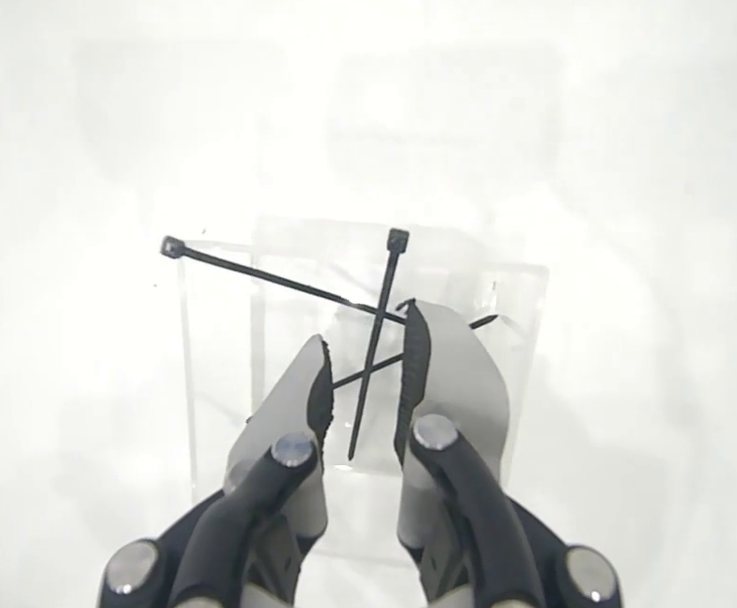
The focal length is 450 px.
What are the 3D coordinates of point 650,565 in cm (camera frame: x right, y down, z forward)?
(10.8, 9.9, 14.9)

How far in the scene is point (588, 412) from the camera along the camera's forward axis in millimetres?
142

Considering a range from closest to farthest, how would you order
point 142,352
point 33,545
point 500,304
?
point 500,304, point 142,352, point 33,545

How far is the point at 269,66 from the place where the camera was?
0.452 feet

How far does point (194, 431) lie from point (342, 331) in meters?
0.076

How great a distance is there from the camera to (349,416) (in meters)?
0.154

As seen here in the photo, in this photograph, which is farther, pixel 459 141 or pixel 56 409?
pixel 56 409

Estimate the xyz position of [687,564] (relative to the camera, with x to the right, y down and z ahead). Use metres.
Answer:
(0.120, 0.098, 0.147)

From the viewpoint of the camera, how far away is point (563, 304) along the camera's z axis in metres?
0.138

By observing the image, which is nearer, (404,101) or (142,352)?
(404,101)

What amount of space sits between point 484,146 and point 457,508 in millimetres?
106

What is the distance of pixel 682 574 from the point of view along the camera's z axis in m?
0.148

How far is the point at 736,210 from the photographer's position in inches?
4.96

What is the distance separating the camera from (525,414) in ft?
0.478

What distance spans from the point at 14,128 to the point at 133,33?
55mm

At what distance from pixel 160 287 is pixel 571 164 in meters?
0.143

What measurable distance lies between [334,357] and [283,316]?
2.3 cm

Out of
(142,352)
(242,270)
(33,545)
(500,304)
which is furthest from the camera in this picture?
(33,545)

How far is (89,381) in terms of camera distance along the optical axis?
167mm

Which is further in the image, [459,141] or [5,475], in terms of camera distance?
[5,475]

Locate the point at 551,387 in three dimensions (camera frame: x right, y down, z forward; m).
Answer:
(0.064, 0.029, 0.143)

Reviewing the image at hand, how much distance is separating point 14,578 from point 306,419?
8.95 inches

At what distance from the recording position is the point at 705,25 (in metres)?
0.120
